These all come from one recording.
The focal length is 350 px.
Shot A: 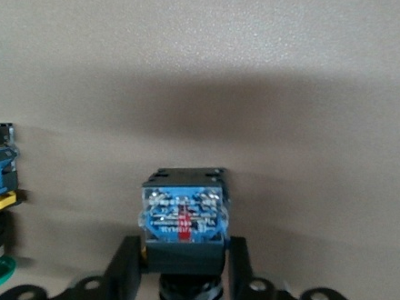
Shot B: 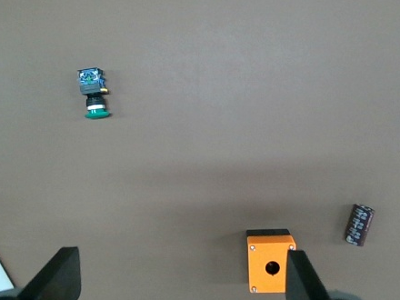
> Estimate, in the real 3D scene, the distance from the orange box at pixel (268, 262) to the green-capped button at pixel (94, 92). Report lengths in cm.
38.3 centimetres
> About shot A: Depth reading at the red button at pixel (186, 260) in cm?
14.8 centimetres
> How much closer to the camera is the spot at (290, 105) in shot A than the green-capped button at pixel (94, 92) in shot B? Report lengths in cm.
40.8 centimetres
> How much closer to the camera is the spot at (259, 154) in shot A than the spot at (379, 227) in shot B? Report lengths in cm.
42.1 centimetres
